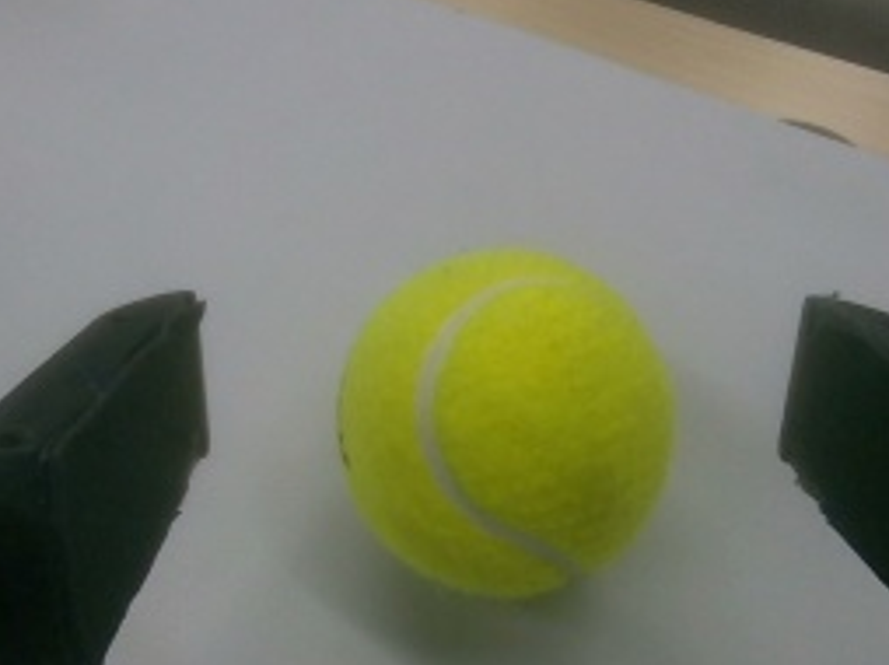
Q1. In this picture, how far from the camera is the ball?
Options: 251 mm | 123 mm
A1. 123 mm

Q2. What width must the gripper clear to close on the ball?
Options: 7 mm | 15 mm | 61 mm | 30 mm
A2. 61 mm

